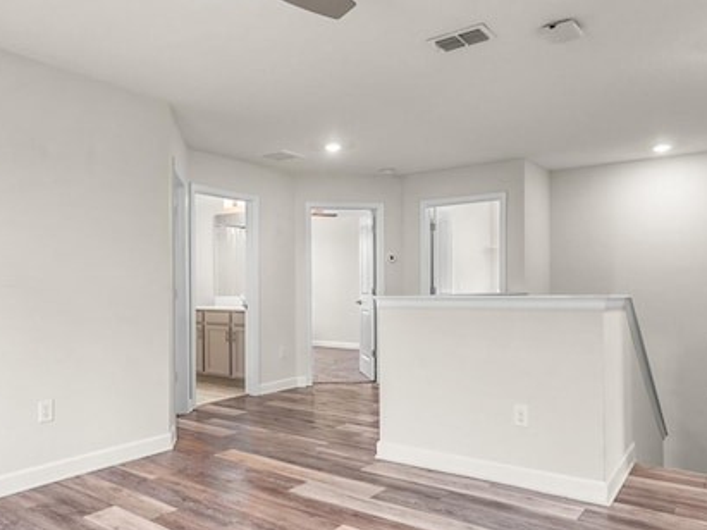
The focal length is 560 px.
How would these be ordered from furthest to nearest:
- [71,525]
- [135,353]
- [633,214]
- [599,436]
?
[633,214], [135,353], [599,436], [71,525]

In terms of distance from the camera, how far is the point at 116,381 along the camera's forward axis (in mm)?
3416

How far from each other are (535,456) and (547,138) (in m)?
3.03

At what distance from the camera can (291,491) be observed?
3001mm

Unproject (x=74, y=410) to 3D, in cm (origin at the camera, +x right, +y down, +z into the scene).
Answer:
(-166, 87, 318)

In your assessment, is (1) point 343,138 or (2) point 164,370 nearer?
(2) point 164,370

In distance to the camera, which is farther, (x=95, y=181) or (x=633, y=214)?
(x=633, y=214)

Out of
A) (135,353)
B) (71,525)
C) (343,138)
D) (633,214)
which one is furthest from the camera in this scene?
(633,214)

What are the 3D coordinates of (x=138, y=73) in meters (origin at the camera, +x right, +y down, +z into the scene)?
(-1.29, -1.14, 3.33)

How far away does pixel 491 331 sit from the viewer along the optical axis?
11.0ft

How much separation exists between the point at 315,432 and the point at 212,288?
12.9ft

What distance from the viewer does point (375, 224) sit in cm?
677

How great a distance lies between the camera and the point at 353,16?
2.80 m

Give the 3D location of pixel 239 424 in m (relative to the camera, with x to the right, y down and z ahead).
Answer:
(-0.94, 1.31, 4.50)

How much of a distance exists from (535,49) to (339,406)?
342 cm

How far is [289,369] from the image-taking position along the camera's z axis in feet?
20.3

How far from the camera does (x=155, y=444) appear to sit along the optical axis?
3.63 meters

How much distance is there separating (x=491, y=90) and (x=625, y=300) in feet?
5.22

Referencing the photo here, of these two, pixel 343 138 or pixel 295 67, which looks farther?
pixel 343 138

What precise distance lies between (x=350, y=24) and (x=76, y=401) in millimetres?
2600

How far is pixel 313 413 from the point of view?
494 cm

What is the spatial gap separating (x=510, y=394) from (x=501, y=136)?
262 centimetres

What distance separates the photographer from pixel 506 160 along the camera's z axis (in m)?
6.00
